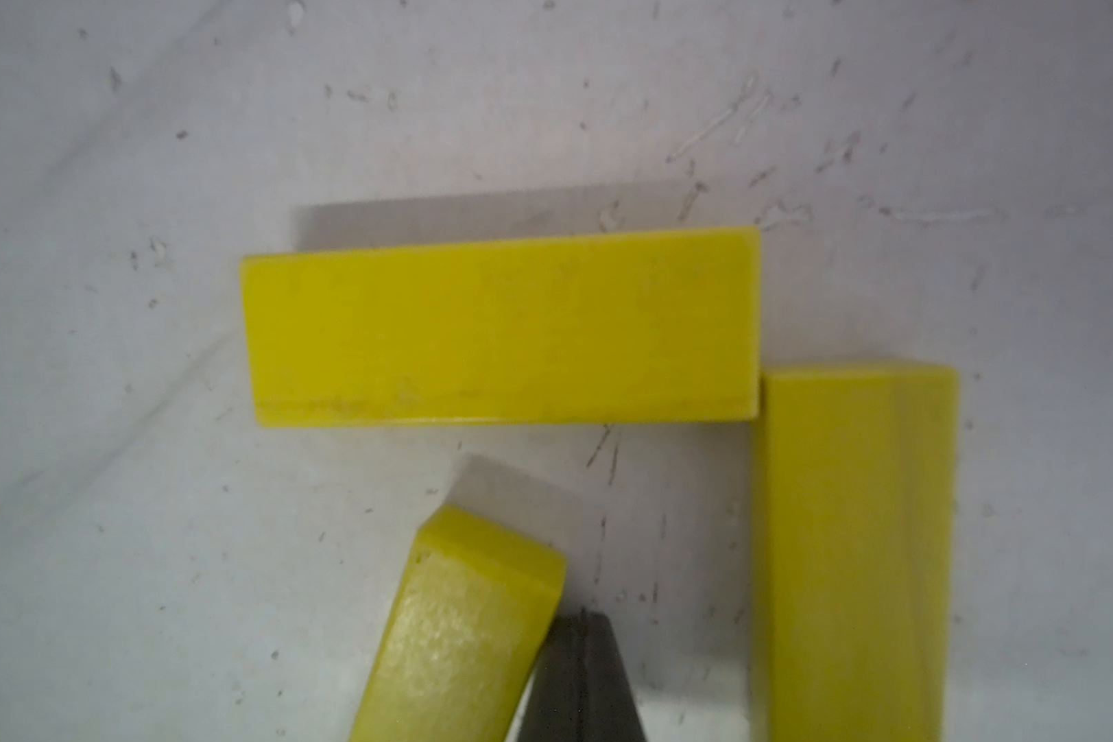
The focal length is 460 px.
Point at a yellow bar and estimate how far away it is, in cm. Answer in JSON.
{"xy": [566, 330], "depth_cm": 7.7}
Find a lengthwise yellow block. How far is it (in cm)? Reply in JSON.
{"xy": [484, 581], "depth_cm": 8.7}
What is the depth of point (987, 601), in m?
0.090
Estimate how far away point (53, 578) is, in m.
0.112
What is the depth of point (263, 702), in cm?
10.9
